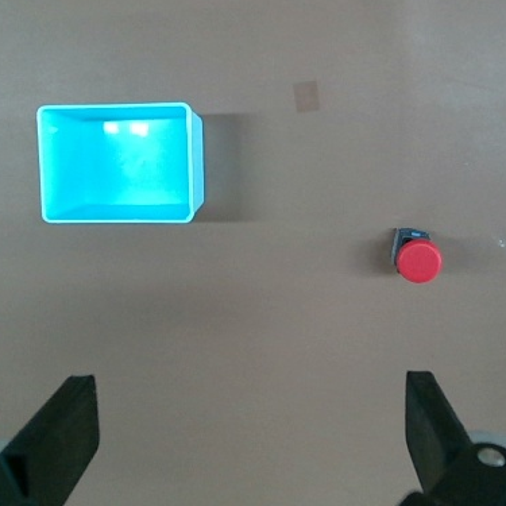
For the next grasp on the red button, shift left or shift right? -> Easy: right.
